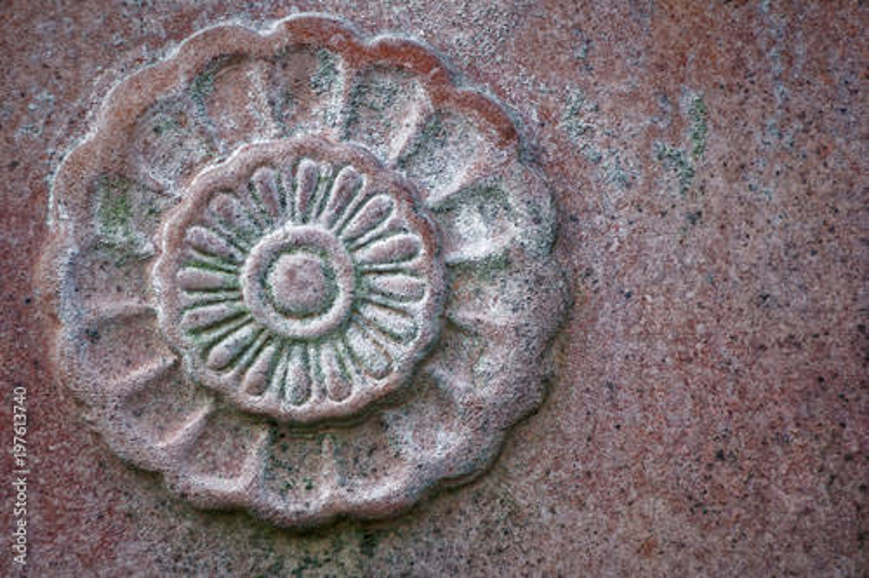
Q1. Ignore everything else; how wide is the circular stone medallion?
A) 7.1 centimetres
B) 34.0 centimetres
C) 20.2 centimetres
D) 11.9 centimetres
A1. C) 20.2 centimetres

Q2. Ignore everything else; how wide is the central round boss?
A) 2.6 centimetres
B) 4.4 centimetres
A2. B) 4.4 centimetres

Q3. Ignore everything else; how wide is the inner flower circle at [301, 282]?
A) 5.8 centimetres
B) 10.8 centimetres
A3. B) 10.8 centimetres

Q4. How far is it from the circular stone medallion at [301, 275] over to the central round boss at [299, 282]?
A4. 0.3 centimetres

